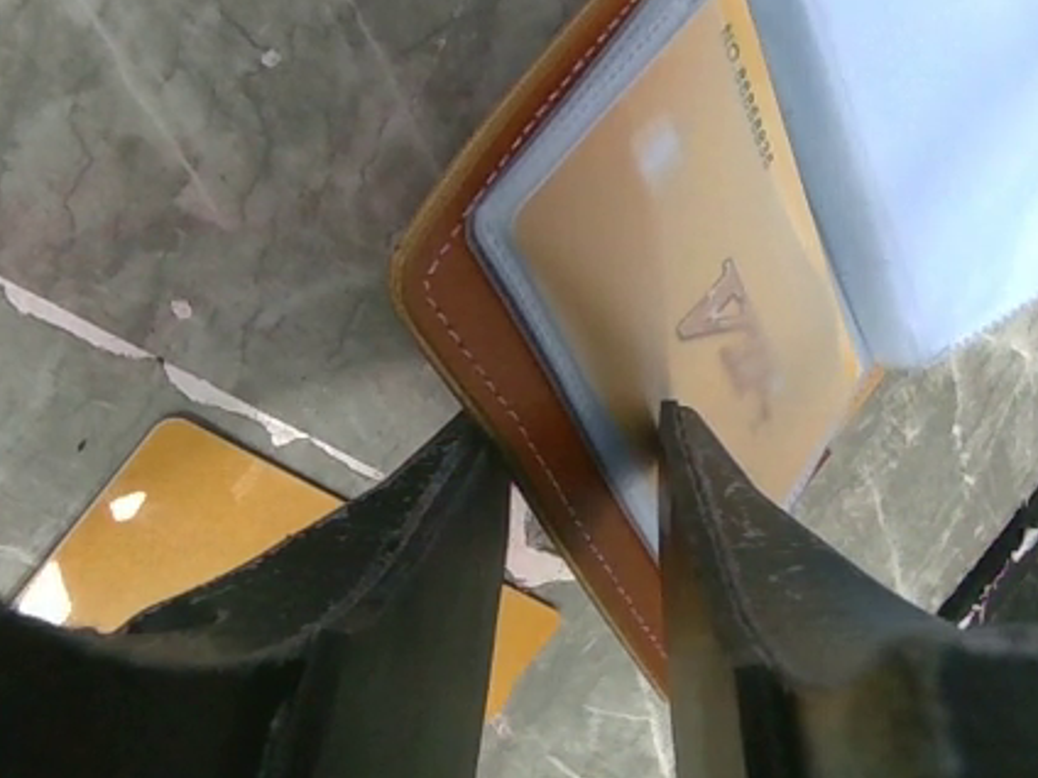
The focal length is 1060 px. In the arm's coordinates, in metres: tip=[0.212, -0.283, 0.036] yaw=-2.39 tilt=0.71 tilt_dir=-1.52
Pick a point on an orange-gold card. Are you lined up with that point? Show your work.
Orange-gold card: at (669, 245)
Going straight down, the gripper lands at: (583, 423)
Error right in the picture ~ 0.015 m
Error up in the picture ~ 0.023 m
Picture right, in the arm's axes = (cos(yaw), sin(yaw)) = (cos(-2.39), sin(-2.39)) = (-0.731, -0.683)
Picture up, in the arm's axes = (-sin(yaw), cos(yaw)) = (0.683, -0.731)
Move = error right * picture right + error up * picture up = 0.015 * (-0.731, -0.683) + 0.023 * (0.683, -0.731) = (0.005, -0.027) m
Goal = tip + move = (0.212, -0.283) + (0.005, -0.027) = (0.217, -0.310) m
Distance to move = sqrt(0.005**2 + (-0.027)**2) = 0.027 m
Lined up (within 0.02 m)? 0.027 >= 0.02, so no
